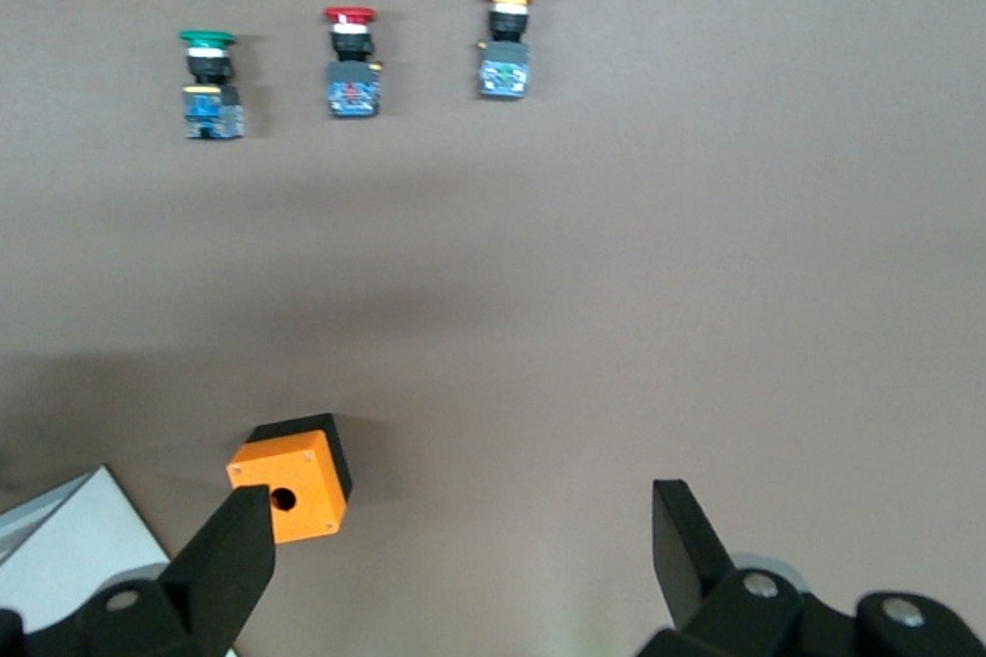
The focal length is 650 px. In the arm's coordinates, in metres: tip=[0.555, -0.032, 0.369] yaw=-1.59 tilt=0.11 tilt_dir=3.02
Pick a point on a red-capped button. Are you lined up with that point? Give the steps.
Red-capped button: pixel (343, 14)
Spot straight below the gripper: (492, 229)
Gap right in the picture ~ -0.103 m
Gap up in the picture ~ 0.164 m
Picture right, in the arm's axes = (cos(yaw), sin(yaw)) = (cos(-1.59), sin(-1.59)) = (-0.019, -1.000)
Picture up, in the arm's axes = (-sin(yaw), cos(yaw)) = (1.000, -0.019)
Move = gap right * picture right + gap up * picture up = -0.103 * (-0.019, -1.000) + 0.164 * (1.000, -0.019) = (0.166, 0.100) m
New position = tip + move = (0.555, -0.032) + (0.166, 0.100) = (0.721, 0.068) m
Distance to move = sqrt(0.166**2 + 0.100**2) = 0.194 m
Lined up (within 0.02 m)? 0.194 >= 0.02, so no
